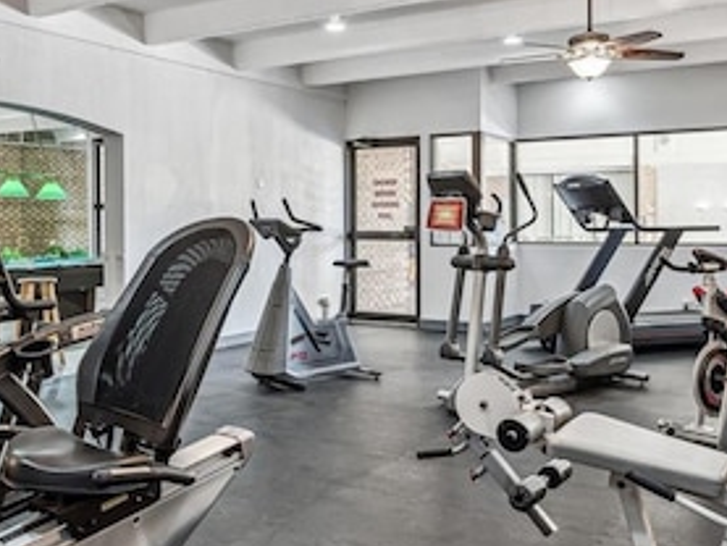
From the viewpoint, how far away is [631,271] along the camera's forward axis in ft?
28.0

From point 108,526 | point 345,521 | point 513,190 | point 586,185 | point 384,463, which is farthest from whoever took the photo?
point 513,190

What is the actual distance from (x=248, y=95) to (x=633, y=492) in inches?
251

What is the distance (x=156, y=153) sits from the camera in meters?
6.96

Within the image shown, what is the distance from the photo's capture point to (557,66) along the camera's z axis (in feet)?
27.1

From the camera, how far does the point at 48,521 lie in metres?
1.95

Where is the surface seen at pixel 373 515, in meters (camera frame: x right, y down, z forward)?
(0.04, 1.03, 3.55)

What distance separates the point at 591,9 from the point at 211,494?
16.2 feet

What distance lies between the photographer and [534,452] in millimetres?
4505

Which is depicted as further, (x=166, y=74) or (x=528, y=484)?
(x=166, y=74)

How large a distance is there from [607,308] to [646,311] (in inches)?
85.1

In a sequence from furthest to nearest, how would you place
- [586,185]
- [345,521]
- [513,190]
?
[513,190] → [586,185] → [345,521]

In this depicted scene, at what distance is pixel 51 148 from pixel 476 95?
443cm

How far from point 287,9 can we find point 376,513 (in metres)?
3.81

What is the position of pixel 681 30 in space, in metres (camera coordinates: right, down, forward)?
(2.66, -2.06, 6.86)

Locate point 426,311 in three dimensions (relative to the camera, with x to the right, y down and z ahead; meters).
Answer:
(0.68, 0.40, 9.03)

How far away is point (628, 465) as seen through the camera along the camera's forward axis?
2.41 metres

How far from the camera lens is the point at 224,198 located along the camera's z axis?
7777 mm

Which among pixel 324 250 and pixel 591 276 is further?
pixel 324 250

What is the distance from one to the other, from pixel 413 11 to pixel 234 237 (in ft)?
17.0

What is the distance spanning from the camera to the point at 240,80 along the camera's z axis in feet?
26.1

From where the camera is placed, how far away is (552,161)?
9.16 m

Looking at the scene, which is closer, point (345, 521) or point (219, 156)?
point (345, 521)
